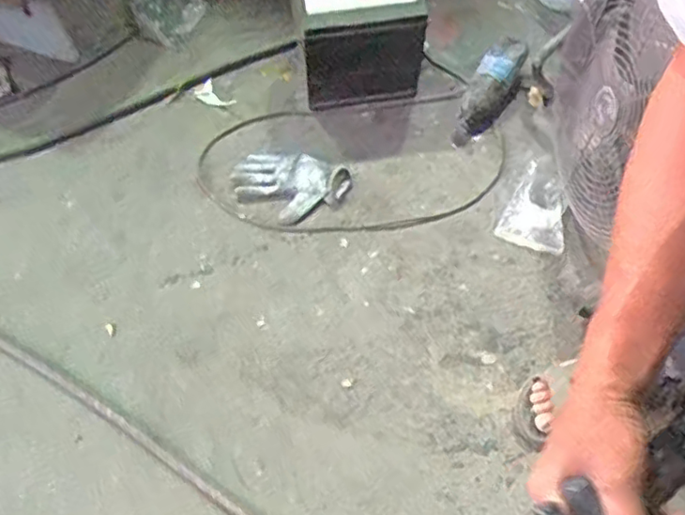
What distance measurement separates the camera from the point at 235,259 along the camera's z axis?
1037mm

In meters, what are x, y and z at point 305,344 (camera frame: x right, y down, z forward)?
(-0.058, 0.136, 0.984)

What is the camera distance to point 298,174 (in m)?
1.10

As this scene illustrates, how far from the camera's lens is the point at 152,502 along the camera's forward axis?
0.88m

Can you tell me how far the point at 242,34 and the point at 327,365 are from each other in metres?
0.71

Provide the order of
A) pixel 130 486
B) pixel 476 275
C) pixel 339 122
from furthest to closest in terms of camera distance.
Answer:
pixel 339 122
pixel 476 275
pixel 130 486

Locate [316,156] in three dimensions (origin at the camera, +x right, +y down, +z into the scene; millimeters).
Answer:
(-46, -180, 1117)

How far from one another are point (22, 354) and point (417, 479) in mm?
619

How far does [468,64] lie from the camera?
1.34m

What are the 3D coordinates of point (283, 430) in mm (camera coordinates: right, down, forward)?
(-87, 258, 933)

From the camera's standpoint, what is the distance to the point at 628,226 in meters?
0.42

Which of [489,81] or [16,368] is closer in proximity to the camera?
[16,368]

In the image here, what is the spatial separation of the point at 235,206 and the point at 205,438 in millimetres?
384

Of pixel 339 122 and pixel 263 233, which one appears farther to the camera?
pixel 339 122

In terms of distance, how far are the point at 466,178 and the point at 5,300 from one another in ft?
2.60

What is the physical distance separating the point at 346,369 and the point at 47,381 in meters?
0.45

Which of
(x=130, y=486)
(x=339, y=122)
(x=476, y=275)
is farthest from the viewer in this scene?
(x=339, y=122)

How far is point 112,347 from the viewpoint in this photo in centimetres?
96.2

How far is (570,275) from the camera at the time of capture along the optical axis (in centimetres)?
103.4

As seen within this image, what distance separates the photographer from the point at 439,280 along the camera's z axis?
3.431ft

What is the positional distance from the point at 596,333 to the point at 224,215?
755 millimetres

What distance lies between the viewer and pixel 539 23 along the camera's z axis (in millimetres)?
1337

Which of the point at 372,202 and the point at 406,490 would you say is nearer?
the point at 406,490
